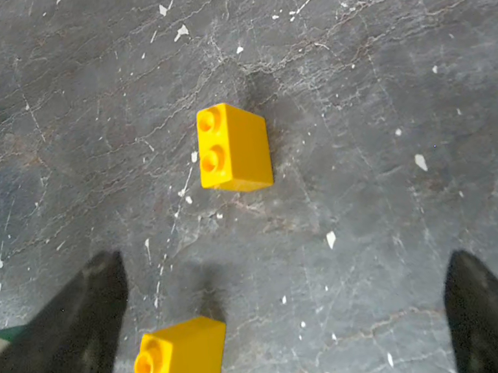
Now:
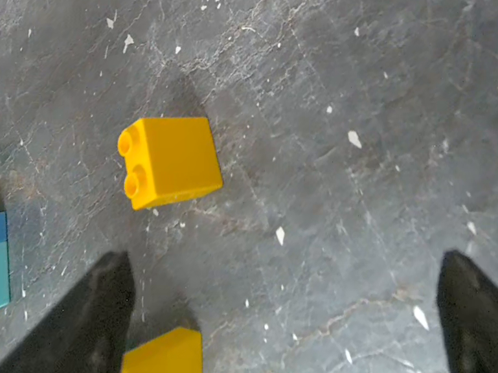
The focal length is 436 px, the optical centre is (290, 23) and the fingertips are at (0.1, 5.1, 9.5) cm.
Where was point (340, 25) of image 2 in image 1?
[419, 61]
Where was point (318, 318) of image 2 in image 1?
[361, 321]
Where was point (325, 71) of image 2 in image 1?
[398, 97]
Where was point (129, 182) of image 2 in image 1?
[204, 161]
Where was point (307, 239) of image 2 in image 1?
[360, 246]
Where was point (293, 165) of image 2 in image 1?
[354, 176]
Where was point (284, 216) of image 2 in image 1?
[337, 222]
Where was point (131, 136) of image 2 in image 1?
[213, 116]
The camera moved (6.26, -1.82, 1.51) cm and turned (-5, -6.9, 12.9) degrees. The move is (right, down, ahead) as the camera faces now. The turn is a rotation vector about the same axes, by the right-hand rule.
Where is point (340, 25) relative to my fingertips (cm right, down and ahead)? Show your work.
Same point in image 1: (419, 61)
Lens distortion: small
Without the rotation = (419, 61) rotated by (5, 6.9, -12.9) degrees = (479, -13)
Parallax in x = 479 − 340 = 139 px
Pixels from centre = 479 − 290 = 189 px
Depth = (focal length × move right − pixels from centre × move ahead) ÷ parallax = (436 × 6.26 − 189 × 1.51) ÷ 139 = (2729.36 − 285.39) ÷ 139 = 2443.97 ÷ 139 = 17.6 cm
Right of the camera = (x − centre x) × depth ÷ focal length = (340 − 290) × 17.6 ÷ 436 = 2.0 cm
Down from the camera = (y − centre y) × depth ÷ focal length = (25 − 23) × 17.6 ÷ 436 = 0.1 cm
From the fingertips = (right, down, depth) − fingertips = (2.0, 0.1, 17.6) − (0.1, 5.1, 9.5) = (1.9, -5.0, 8.1) cm
Between the fingers? no
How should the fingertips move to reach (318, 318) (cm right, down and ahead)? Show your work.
Same point in image 1: (361, 321)
Lens distortion: small
Without the rotation = (361, 321) rotated by (5, 6.9, -12.9) degrees = (471, 249)
Parallax in x = 471 − 318 = 153 px
Pixels from centre = 471 − 290 = 181 px
Depth = (focal length × move right − pixels from centre × move ahead) ÷ parallax = (436 × 6.26 − 181 × 1.51) ÷ 153 = (2729.36 − 273.31) ÷ 153 = 2456.05 ÷ 153 = 16.1 cm
Right of the camera ≈ 1.1 cm
Down from the camera ≈ 10.2 cm
From the fingertips = (right, down, depth) − fingertips = (1.1, 10.2, 16.1) − (0.1, 5.1, 9.5) = (1.0, 5.1, 6.6) cm
Between the fingers? no
